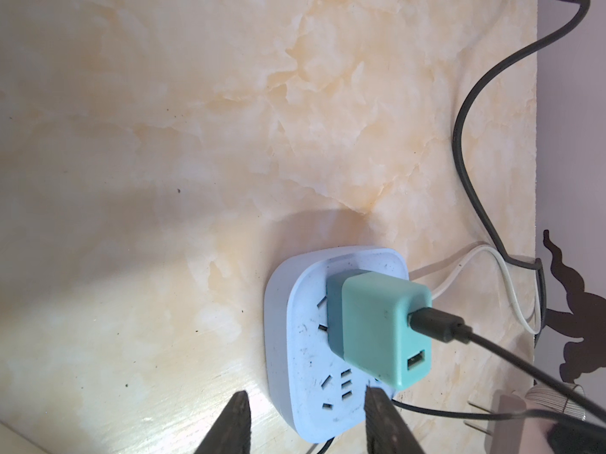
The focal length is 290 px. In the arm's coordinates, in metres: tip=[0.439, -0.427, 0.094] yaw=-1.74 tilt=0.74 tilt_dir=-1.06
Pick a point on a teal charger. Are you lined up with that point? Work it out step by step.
Teal charger: at (374, 331)
Spot straight below the gripper: (224, 344)
Offset right in the picture: about 0.043 m
Offset up in the picture: about 0.015 m
Picture right, in the arm's axes = (cos(yaw), sin(yaw)) = (cos(-1.74), sin(-1.74)) = (-0.168, -0.986)
Picture up, in the arm's axes = (-sin(yaw), cos(yaw)) = (0.986, -0.168)
Move = offset right * picture right + offset up * picture up = 0.043 * (-0.168, -0.986) + 0.015 * (0.986, -0.168) = (0.008, -0.045) m
Target = tip + move = (0.439, -0.427) + (0.008, -0.045) = (0.447, -0.472) m
Length of the move = sqrt(0.008^2 + (-0.045)^2) = 0.046 m
Lined up (within 0.02 m)? 0.046 >= 0.02, so no
